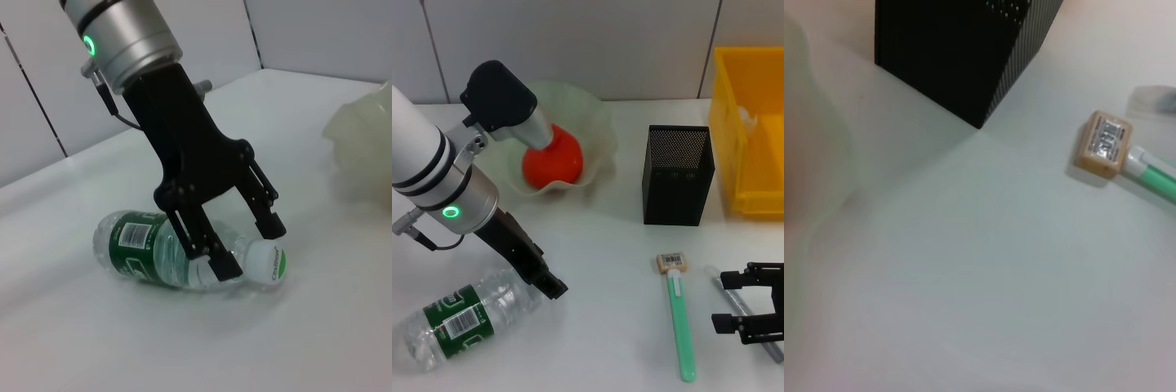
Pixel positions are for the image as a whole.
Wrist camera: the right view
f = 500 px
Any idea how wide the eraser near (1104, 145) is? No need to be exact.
The real-world width of the eraser near (1104, 145) is close to 1 in.
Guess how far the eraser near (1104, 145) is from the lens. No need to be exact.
The eraser near (1104, 145) has a depth from the camera of 11 in.
